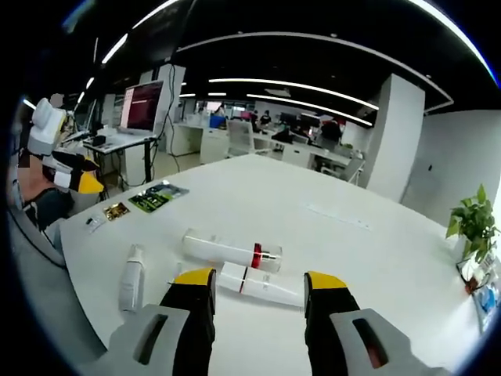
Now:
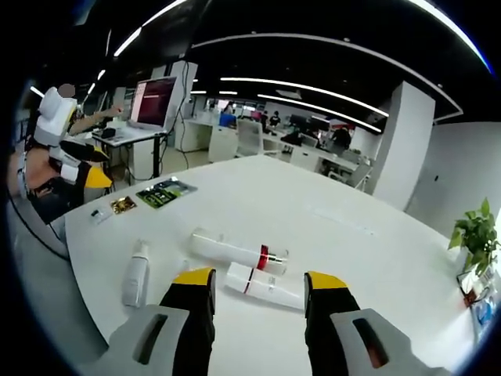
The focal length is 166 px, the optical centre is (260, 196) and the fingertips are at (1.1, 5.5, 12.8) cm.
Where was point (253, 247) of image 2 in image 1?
[246, 245]
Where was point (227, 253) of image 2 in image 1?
[220, 253]
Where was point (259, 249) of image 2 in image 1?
[252, 247]
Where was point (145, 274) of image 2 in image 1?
[140, 278]
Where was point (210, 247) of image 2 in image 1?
[204, 248]
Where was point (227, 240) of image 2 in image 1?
[219, 240]
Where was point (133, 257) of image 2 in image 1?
[127, 262]
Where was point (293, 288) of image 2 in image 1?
[288, 285]
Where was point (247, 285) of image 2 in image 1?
[242, 284]
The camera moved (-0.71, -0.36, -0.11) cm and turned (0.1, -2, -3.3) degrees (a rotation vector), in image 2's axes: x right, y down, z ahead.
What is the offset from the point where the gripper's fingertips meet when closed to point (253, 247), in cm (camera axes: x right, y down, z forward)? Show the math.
Match in image 1: (246, 245)
Lens distortion: small
Corrected for the turn = (246, 245) rotated by (-0.1, 2, 3.3) degrees = (249, 244)
Shift in x = 249 - 253 = -4 px, too small to triangulate
Estimated depth ~ 26.1 cm
Right of the camera ~ -1.2 cm
Down from the camera ~ 8.3 cm
From the fingertips = (right, down, depth) - fingertips = (-1.2, 8.3, 26.1) - (1.1, 5.5, 12.8) = (-2.3, 2.8, 13.3) cm
Would the fingertips close on that exact spot? no
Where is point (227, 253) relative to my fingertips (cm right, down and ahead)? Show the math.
Match in image 1: (220, 253)
Lens distortion: small
Corrected for the turn = (220, 253) rotated by (-0.1, 2, 3.3) degrees = (223, 251)
Shift in x = 223 - 227 = -4 px, too small to triangulate
Estimated depth ~ 24.7 cm
Right of the camera ~ -5.3 cm
Down from the camera ~ 9.0 cm
From the fingertips = (right, down, depth) - fingertips = (-5.3, 9.0, 24.7) - (1.1, 5.5, 12.8) = (-6.4, 3.5, 11.9) cm
Would the fingertips close on that exact spot? no
